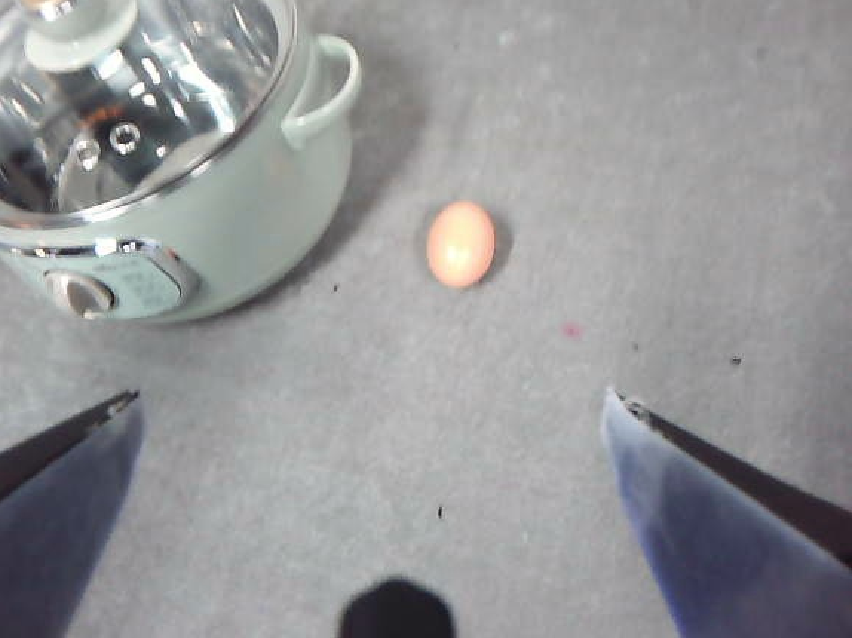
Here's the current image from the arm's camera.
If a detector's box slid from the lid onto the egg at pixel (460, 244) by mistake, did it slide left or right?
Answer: Right
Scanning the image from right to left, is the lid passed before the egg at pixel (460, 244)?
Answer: No
